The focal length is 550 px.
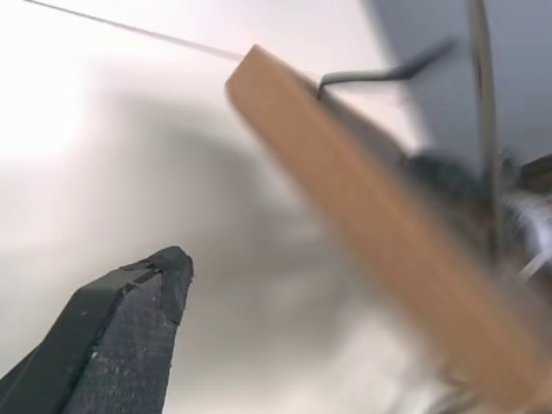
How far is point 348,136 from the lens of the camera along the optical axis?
166 mm

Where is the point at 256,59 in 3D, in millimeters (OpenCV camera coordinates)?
(-6, -51, 189)

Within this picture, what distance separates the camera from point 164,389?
3.65 inches

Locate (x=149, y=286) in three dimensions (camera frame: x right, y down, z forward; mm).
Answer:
(-19, 12, 85)

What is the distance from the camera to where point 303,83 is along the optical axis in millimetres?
184

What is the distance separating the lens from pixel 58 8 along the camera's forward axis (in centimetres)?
24.1

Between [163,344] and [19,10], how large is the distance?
185 millimetres

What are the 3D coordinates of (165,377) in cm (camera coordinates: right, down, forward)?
(-1.9, 2.9, 9.3)

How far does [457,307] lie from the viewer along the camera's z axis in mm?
138

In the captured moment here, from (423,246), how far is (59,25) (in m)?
0.183

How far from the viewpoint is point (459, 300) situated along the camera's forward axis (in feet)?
0.451

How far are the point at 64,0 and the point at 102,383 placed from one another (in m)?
0.222

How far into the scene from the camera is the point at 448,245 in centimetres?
14.6

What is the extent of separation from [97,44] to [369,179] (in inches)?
6.17

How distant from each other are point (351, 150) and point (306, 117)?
0.067ft

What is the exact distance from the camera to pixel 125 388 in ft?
0.245

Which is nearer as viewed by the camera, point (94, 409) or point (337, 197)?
point (94, 409)

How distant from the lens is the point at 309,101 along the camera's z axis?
6.90 inches

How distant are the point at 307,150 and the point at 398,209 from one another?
0.122 feet
